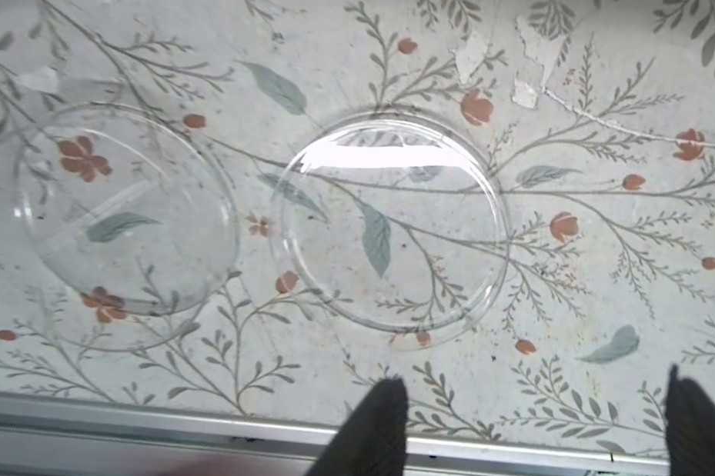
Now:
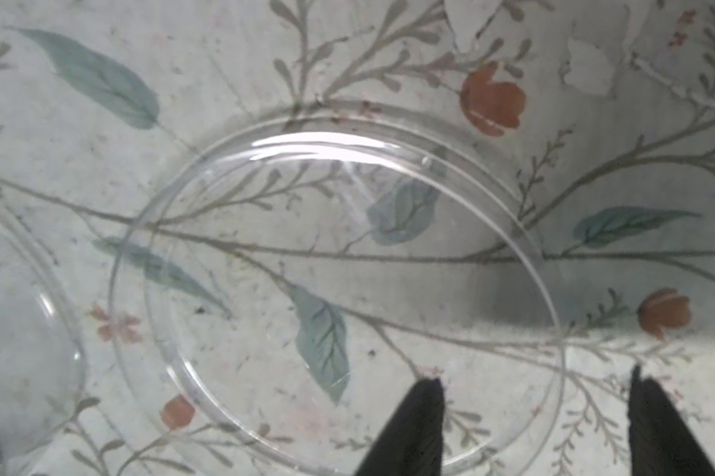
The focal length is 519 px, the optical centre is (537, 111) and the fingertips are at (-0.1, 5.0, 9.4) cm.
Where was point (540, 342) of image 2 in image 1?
[497, 241]
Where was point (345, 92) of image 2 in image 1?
[403, 100]
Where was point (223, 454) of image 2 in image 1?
[309, 310]
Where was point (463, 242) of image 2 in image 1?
[458, 182]
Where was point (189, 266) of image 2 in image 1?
[308, 191]
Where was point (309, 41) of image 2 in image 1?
[387, 74]
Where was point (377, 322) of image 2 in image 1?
[408, 227]
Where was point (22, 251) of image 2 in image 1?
[217, 179]
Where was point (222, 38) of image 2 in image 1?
[344, 71]
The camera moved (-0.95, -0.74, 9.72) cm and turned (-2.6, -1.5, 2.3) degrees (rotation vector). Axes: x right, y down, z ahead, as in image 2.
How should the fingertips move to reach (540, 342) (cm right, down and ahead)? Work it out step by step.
In image 1: (497, 241)
Lens distortion: small
With the camera's turn undone = (497, 241) rotated by (2.6, 1.5, -2.3) degrees = (516, 217)
Disparity in y = 217 - 342 = -125 px
Pixels from centre = 217 - 111 = 106 px
Depth = (focal length * move down - pixels from centre * move ahead) / disparity = (519 * (-0.74) - 106 * 9.72) / (-125) = (-384.06 - 1030.32) / (-125) = -1414.38 / (-125) = 11.3 cm
Right of the camera ~ 0.1 cm
Down from the camera ~ 4.7 cm
From the fingertips = (right, down, depth) - fingertips = (0.1, 4.7, 11.3) - (-0.1, 5.0, 9.4) = (0.2, -0.3, 1.9) cm
If I closed now, would that point be between the fingertips? no
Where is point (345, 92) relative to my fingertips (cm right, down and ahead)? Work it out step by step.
In image 1: (403, 100)
Lens distortion: small
With the camera's turn undone = (403, 100) rotated by (2.6, 1.5, -2.3) degrees = (416, 82)
Disparity in x = 416 - 345 = 71 px
Pixels from centre = 416 - 537 = -121 px
Depth = (focal length * move right - pixels from centre * move ahead) / disparity = (519 * (-0.95) - (-121) * 9.72) / 71 = (-493.05 - (-1176.12)) / 71 = 683.07 / 71 = 9.6 cm
Right of the camera = (x - centre x) * depth / focal length = (345 - 537) * 9.6 / 519 = -3.6 cm
Down from the camera = (y - centre y) * depth / focal length = (92 - 111) * 9.6 / 519 = -0.4 cm
From the fingertips = (right, down, depth) - fingertips = (-3.6, -0.4, 9.6) - (-0.1, 5.0, 9.4) = (-3.5, -5.4, 0.2) cm
If I closed now, would that point be between the fingertips? no
